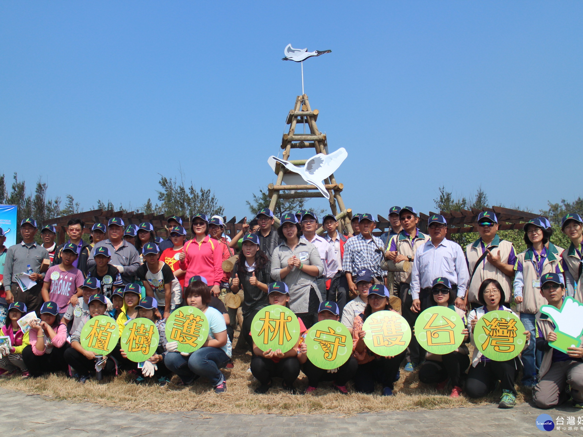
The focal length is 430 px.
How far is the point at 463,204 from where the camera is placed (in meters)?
16.0

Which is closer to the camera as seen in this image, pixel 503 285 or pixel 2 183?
pixel 503 285

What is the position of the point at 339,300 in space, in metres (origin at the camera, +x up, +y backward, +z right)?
(-1.03, -5.38, 0.61)

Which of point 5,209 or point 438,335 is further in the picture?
point 5,209

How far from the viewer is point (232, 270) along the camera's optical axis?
17.6 feet

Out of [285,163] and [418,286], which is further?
[285,163]

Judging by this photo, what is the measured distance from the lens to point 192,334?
428cm

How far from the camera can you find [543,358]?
13.0ft

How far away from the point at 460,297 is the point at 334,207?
18.2 ft

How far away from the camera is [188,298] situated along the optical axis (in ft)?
14.5

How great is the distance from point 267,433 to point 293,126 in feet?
26.4

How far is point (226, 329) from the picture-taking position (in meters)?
4.56

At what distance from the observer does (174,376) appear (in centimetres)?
473

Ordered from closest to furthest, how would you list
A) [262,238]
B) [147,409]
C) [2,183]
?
[147,409] → [262,238] → [2,183]

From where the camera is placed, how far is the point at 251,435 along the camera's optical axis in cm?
322

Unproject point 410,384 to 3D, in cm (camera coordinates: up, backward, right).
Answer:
(-172, -442, 123)

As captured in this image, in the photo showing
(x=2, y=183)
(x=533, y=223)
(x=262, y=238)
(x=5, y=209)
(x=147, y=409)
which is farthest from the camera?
(x=2, y=183)

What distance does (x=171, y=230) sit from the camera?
5524mm

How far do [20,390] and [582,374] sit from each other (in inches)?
211

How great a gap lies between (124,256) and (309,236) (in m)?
2.31

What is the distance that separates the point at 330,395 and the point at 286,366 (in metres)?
0.50

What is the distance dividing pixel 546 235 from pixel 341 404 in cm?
279

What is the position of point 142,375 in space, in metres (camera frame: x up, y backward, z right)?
(-1.69, -4.54, -1.60)
